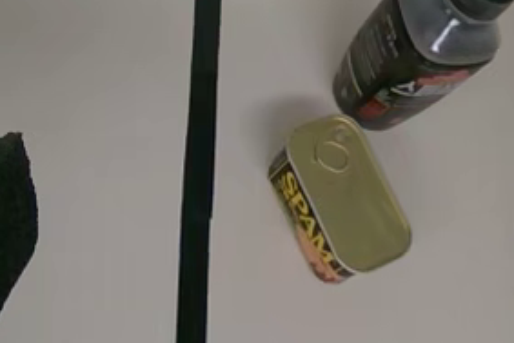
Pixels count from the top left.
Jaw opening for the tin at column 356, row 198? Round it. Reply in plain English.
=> The width of the tin at column 356, row 198 is 0.07 m.
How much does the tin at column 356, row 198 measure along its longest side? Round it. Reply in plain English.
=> The overall length of the tin at column 356, row 198 works out to 0.10 m.
